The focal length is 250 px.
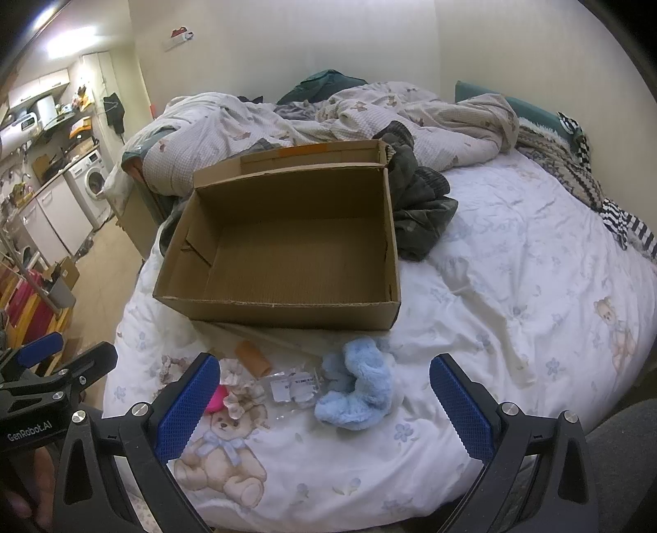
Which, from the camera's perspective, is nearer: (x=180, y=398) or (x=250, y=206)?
(x=180, y=398)

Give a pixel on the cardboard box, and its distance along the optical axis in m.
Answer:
[279,306], 0.234 m

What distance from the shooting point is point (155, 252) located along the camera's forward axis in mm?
487

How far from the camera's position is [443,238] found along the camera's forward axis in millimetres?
384

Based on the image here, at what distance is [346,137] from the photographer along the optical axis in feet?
1.66

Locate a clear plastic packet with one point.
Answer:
[294, 388]

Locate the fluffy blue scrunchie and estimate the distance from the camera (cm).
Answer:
(357, 388), 21.6 cm

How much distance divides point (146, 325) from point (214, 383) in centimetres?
34.4

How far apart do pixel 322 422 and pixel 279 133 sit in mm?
797

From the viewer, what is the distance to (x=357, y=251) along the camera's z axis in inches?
14.11

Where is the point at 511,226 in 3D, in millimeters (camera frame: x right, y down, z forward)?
(363, -113, 388)

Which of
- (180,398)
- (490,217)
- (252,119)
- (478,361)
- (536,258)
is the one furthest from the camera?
(252,119)

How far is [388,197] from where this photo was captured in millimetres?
266

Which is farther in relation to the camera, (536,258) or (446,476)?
(536,258)

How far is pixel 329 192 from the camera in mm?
338

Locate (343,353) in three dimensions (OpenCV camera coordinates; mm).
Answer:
(18, 70, 250)

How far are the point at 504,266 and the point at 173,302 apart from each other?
1.542ft

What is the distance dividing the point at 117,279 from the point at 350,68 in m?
2.06

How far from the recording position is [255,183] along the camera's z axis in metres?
0.33

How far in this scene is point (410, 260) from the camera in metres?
0.38
